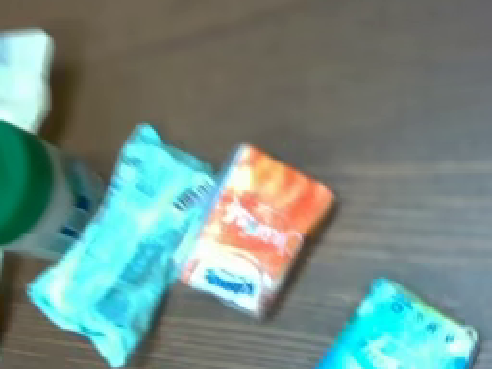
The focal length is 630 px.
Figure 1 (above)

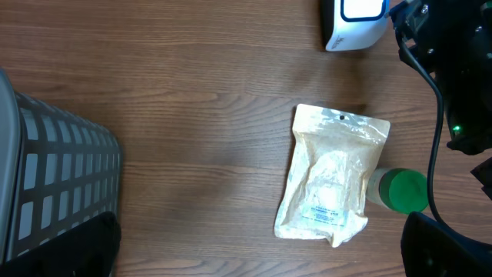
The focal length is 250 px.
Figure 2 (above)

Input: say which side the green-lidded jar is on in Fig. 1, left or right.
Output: Left
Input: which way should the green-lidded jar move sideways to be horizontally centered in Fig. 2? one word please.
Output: Left
